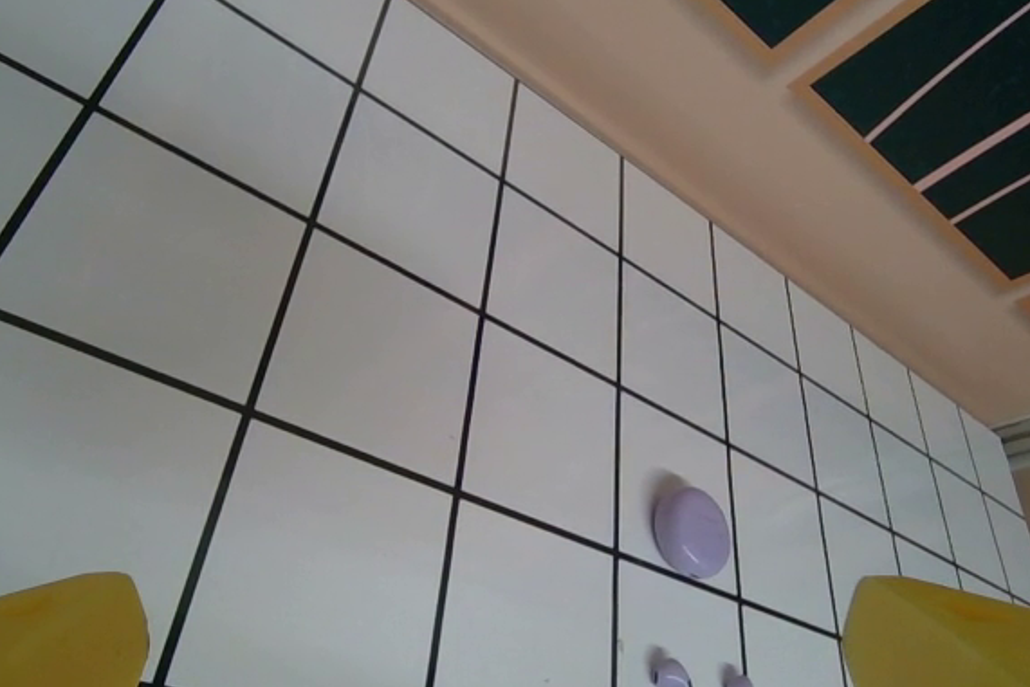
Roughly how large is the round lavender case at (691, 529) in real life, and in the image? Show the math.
Physical size: about 4.7 cm
Edge pixels: (691, 487), (691, 576)
Apparent size = 576 - 487 = 89 px
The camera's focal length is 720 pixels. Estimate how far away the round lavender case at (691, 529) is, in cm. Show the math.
Depth = focal length * physical size / apparent size = 720 * 4.7 / 89 = 38.0 cm
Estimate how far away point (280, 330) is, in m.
0.300
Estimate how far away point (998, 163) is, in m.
0.538
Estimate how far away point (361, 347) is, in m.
0.322
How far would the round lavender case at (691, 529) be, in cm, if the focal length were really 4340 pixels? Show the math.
Depth = focal length * physical size / apparent size = 4340 * 4.7 / 89 = 229.2 cm
